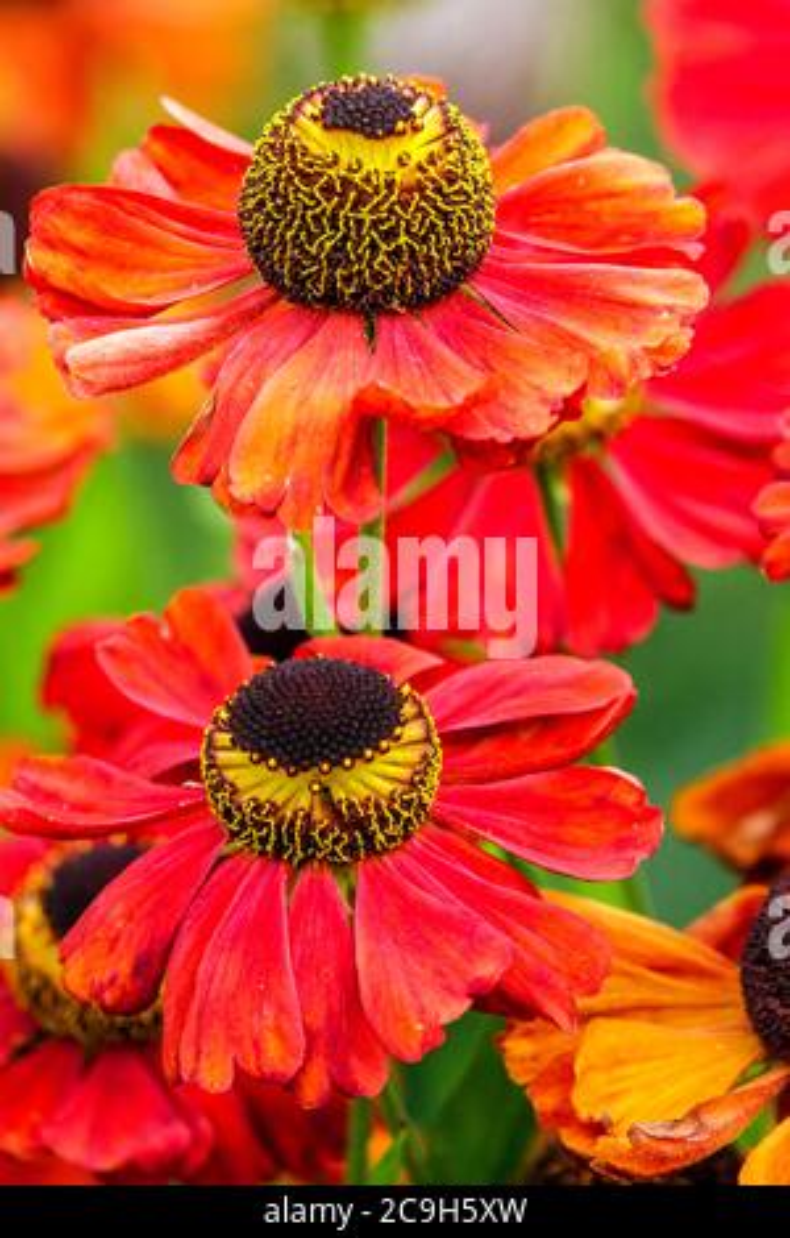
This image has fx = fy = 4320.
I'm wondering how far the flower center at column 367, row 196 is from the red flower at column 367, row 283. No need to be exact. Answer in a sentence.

They're about 7 mm apart.

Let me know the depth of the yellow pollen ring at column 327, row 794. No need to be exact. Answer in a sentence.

I'd estimate 362 mm.

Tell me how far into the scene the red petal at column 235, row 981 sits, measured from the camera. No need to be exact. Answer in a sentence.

It's roughly 349 mm from the lens.

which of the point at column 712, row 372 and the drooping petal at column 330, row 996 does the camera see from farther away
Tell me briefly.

Probably the point at column 712, row 372.

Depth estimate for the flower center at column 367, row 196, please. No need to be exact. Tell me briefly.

Around 364 mm.

